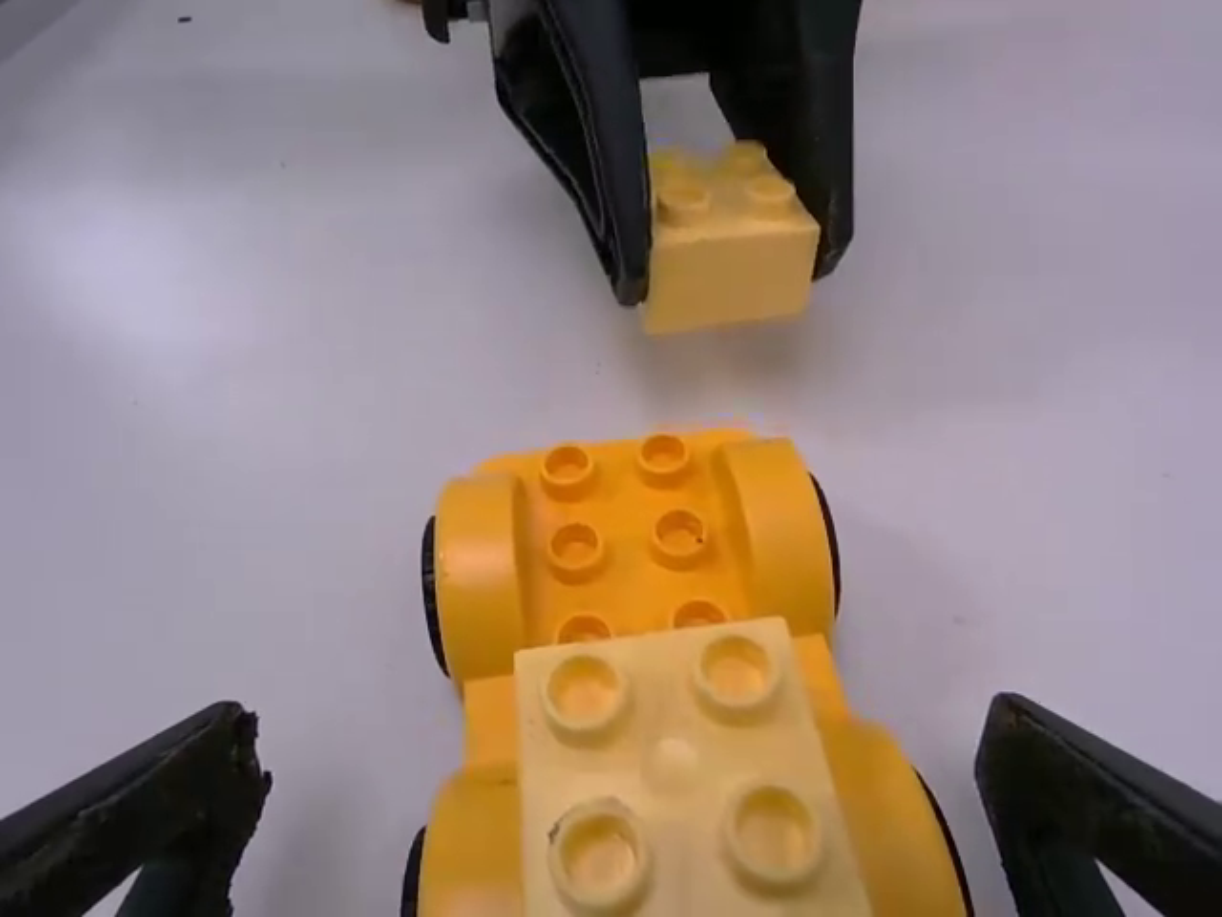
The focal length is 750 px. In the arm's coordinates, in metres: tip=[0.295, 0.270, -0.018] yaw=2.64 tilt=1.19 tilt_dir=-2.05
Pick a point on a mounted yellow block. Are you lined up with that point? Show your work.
Mounted yellow block: at (667, 757)
Going straight down, the gripper lands at: (618, 742)
Gap right in the picture: about 0.006 m
Gap up in the picture: about -0.009 m
Picture right, in the arm's axes = (cos(yaw), sin(yaw)) = (cos(2.64), sin(2.64)) = (-0.877, 0.481)
Picture up, in the arm's axes = (-sin(yaw), cos(yaw)) = (-0.481, -0.877)
Move = gap right * picture right + gap up * picture up = 0.006 * (-0.877, 0.481) + (-0.009) * (-0.481, -0.877) = (-0.001, 0.011) m
Goal = tip + move = (0.295, 0.270) + (-0.001, 0.011) = (0.294, 0.281) m
Distance to move = sqrt((-0.001)^2 + 0.011^2) = 0.011 m
Lined up (within 0.02 m)? 0.011 < 0.02, so yes
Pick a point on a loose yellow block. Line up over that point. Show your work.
Loose yellow block: at (728, 277)
Going straight down, the gripper lands at: (618, 742)
Gap right in the picture: about 0.021 m
Gap up in the picture: about 0.080 m
Picture right, in the arm's axes = (cos(yaw), sin(yaw)) = (cos(2.64), sin(2.64)) = (-0.877, 0.481)
Picture up, in the arm's axes = (-sin(yaw), cos(yaw)) = (-0.481, -0.877)
Move = gap right * picture right + gap up * picture up = 0.021 * (-0.877, 0.481) + 0.080 * (-0.481, -0.877) = (-0.057, -0.060) m
Goal = tip + move = (0.295, 0.270) + (-0.057, -0.060) = (0.238, 0.210) m
Distance to move = sqrt((-0.057)^2 + (-0.060)^2) = 0.083 m
Lined up already (within 0.02 m)? 0.083 >= 0.02, so no
